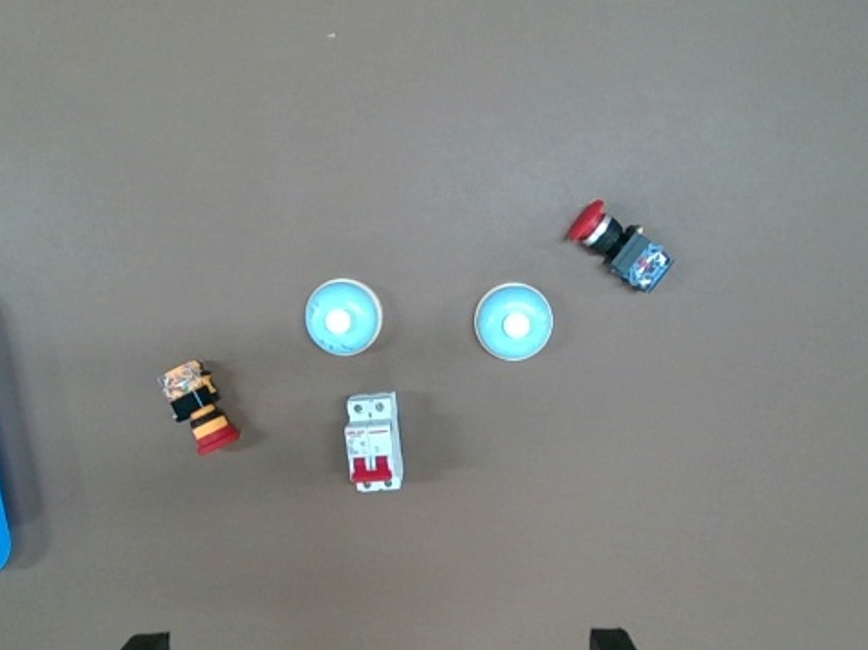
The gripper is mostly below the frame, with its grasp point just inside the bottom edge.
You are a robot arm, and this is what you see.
Q: Fingertips: closer than 18 cm to the white breaker near (x=372, y=433)? Reply YES or NO.
A: NO
